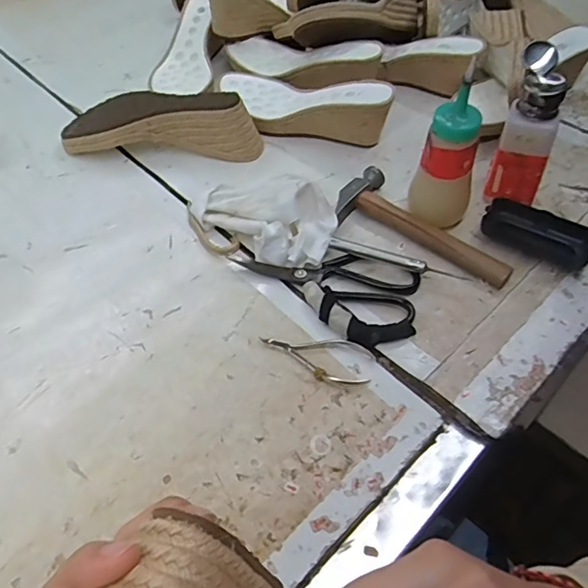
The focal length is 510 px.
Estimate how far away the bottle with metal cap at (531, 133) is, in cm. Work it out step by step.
Endpoints: (554, 45), (509, 199)
Physical span ≈ 16.8 cm
Span in the image = sqrt((554 - 509)^2 + (199 - 45)^2) = 160 px
Depth = focal length * physical span / span in the image = 510 * 16.8 / 160 = 53.5 cm
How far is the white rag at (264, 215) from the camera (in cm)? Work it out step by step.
Endpoints: (192, 203), (322, 261)
Physical span ≈ 15.3 cm
Span in the image = sqrt((322 - 192)^2 + (261 - 203)^2) = 142 px
Depth = focal length * physical span / span in the image = 510 * 15.3 / 142 = 55.0 cm
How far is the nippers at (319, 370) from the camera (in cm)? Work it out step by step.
Endpoints: (267, 345), (363, 347)
Physical span ≈ 8.7 cm
Span in the image = sqrt((363 - 267)^2 + (347 - 345)^2) = 96 px
Depth = focal length * physical span / span in the image = 510 * 8.7 / 96 = 46.2 cm
